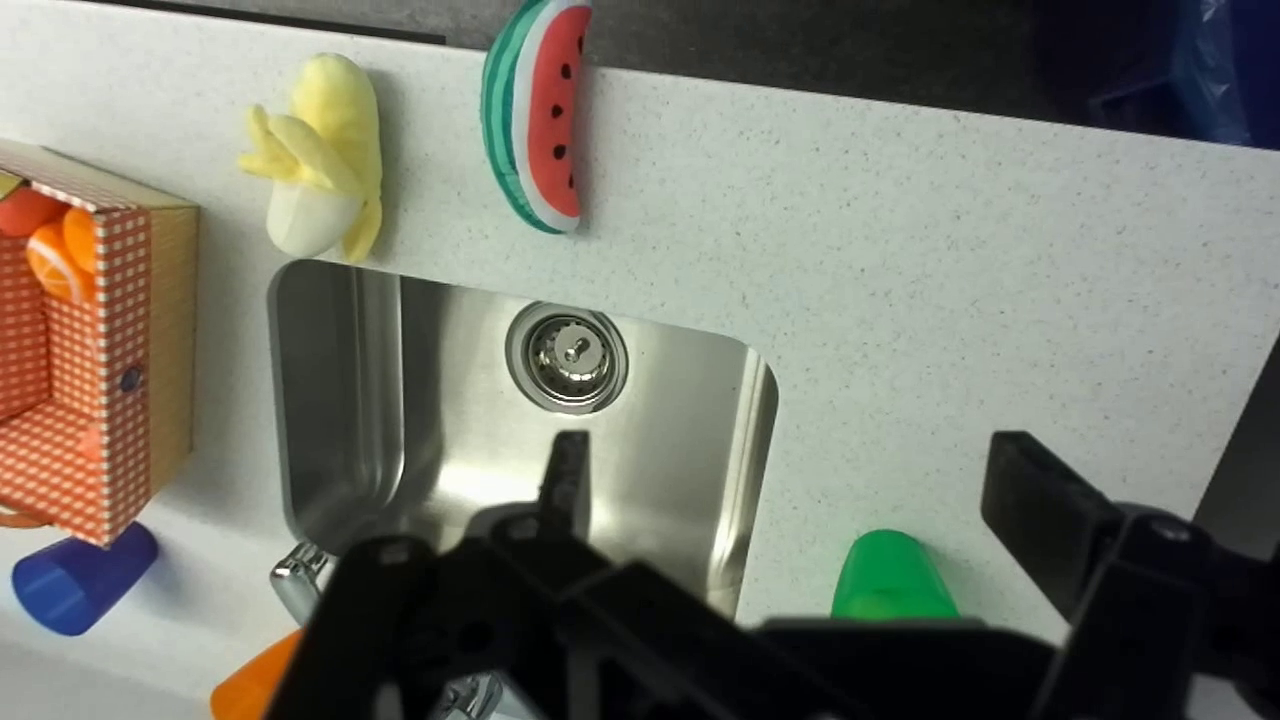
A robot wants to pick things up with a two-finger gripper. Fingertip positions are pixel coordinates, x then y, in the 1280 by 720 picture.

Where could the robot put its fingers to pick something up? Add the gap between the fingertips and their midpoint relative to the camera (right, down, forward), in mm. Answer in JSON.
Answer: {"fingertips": [[279, 545], [331, 596]], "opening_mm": 58, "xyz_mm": [-270, 167, 588]}

